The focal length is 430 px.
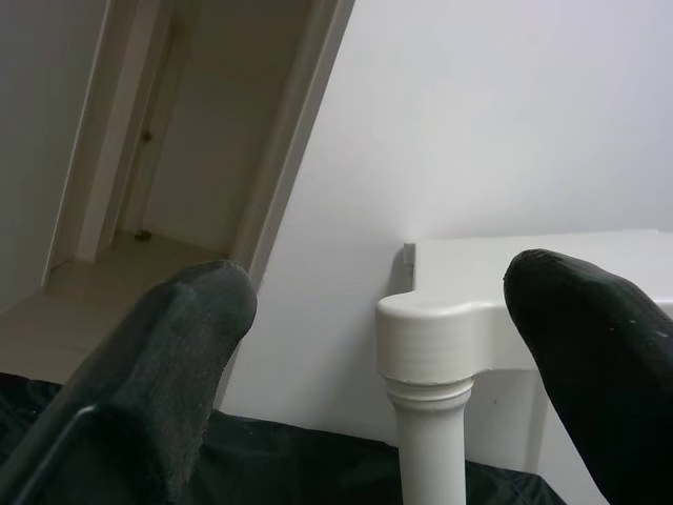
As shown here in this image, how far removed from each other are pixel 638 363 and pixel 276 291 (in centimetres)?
62.9

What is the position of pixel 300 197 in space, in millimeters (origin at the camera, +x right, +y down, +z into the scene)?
(-63, -81, 644)

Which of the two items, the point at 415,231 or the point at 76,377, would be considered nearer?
the point at 76,377

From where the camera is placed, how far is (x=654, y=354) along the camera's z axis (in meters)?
0.061

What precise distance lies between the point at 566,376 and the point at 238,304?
0.210 feet

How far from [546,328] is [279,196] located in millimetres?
591

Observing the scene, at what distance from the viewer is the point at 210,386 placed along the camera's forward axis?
77mm

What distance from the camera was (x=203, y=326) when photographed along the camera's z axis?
0.072 m

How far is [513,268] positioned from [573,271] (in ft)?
0.065

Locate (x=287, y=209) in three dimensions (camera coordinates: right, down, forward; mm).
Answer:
(-82, -62, 645)

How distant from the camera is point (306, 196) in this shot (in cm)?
64.6

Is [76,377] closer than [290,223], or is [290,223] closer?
[76,377]

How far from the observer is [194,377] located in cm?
6.9

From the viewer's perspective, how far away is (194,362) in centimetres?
6.9

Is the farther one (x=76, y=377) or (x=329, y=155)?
(x=329, y=155)

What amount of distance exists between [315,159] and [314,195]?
5.3cm

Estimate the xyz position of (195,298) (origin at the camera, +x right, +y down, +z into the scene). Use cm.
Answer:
(-2.4, 0.8, 7.1)

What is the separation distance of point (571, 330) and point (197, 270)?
0.068 metres

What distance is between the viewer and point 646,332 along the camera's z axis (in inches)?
2.45

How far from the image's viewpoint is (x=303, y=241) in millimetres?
659

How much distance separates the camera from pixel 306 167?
2.077ft
